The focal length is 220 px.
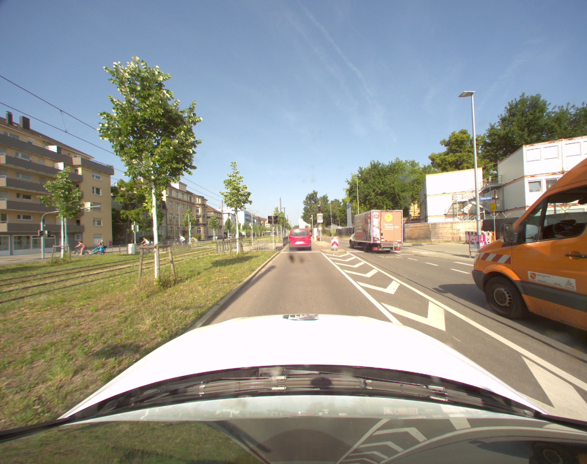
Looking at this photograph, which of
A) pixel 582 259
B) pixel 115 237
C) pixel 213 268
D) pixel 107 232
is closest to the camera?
pixel 582 259

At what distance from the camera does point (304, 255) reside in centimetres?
1447

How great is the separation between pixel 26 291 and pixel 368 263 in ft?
40.6

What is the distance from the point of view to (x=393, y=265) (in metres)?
9.90

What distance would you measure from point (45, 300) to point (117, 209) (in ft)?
183

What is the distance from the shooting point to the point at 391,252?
16196mm

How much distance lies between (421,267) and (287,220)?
156 ft

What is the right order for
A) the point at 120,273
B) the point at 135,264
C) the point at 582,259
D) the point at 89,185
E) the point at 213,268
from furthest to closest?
the point at 89,185
the point at 135,264
the point at 120,273
the point at 213,268
the point at 582,259

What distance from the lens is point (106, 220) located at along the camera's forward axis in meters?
41.0

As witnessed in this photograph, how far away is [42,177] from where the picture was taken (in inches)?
1268

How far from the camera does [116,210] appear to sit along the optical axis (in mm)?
44245

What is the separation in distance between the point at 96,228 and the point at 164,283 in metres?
46.1

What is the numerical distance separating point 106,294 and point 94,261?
44.3 feet

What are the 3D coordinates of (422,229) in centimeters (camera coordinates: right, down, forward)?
(1363, -16, 2403)

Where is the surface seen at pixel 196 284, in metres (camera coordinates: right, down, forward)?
(-2.89, 1.52, 6.27)

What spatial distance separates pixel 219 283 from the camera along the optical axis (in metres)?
6.27

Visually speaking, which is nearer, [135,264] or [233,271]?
[233,271]

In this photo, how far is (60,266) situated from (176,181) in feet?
44.2

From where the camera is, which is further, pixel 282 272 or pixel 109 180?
pixel 109 180

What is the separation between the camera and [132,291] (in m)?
5.75

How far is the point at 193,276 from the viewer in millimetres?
7346

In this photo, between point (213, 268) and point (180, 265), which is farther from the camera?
point (180, 265)

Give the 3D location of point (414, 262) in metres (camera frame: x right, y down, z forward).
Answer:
(5.71, 1.54, 10.76)
